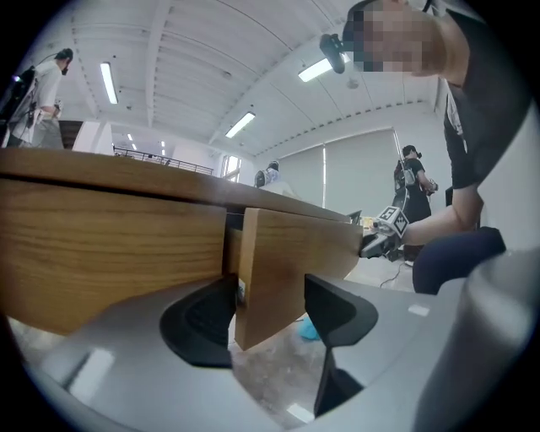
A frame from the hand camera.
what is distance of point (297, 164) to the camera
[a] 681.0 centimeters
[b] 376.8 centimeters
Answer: [b] 376.8 centimeters
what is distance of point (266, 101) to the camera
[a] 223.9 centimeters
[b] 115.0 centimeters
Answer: [a] 223.9 centimeters
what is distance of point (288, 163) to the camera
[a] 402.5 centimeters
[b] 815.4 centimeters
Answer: [a] 402.5 centimeters
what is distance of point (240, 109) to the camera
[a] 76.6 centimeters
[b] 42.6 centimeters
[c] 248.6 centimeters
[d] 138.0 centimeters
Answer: [c] 248.6 centimeters
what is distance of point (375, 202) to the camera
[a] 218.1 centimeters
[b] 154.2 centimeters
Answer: [a] 218.1 centimeters
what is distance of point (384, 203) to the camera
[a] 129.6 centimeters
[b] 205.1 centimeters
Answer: [b] 205.1 centimeters
